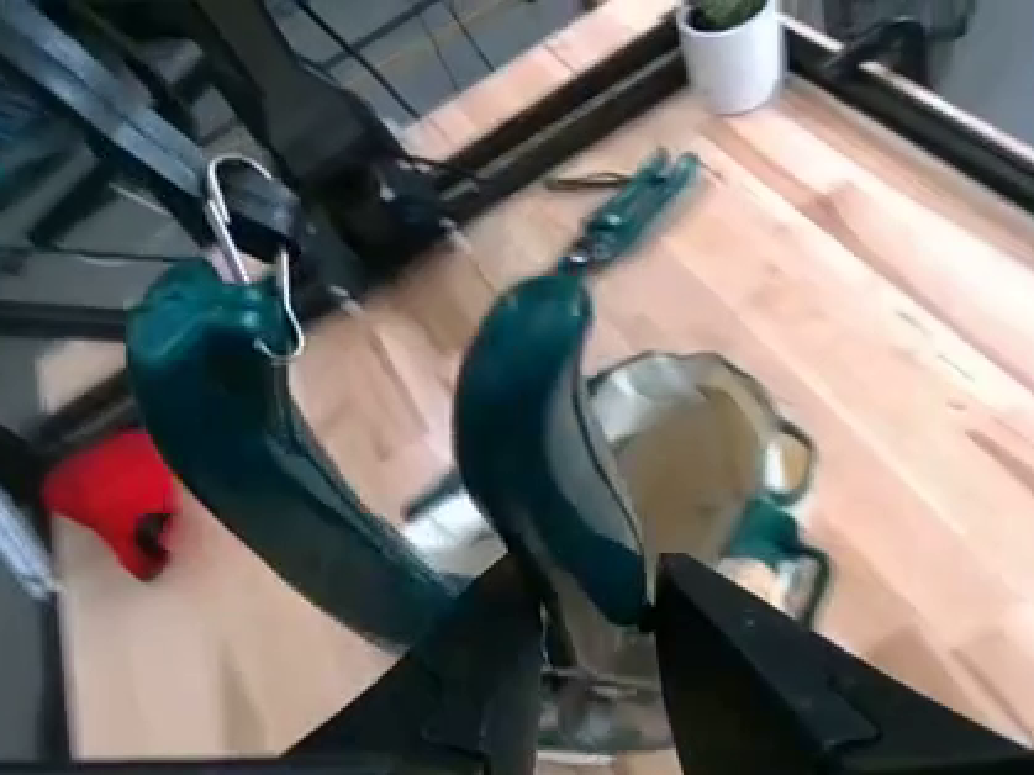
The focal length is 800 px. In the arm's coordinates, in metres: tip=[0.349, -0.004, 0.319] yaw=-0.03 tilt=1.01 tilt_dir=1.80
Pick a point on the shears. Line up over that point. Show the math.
Shears: at (556, 556)
Spot straight below the gripper: (611, 579)
Gap right in the image ≈ -0.001 m
Gap up in the image ≈ -0.004 m
Image right, in the arm's axes = (cos(yaw), sin(yaw)) = (cos(-0.03), sin(-0.03)) = (1.000, -0.030)
Image up, in the arm's axes = (-sin(yaw), cos(yaw)) = (0.030, 1.000)
Move = gap right × image right + gap up × image up = -0.001 × (1.000, -0.030) + (-0.004) × (0.030, 1.000) = (-0.001, -0.004) m
New position = tip + move = (0.349, -0.004) + (-0.001, -0.004) = (0.348, -0.008) m
Distance to move = √((-0.001)² + (-0.004)²) = 0.004 m
Lined up to begin with (within 0.02 m)? 0.004 < 0.02, so yes
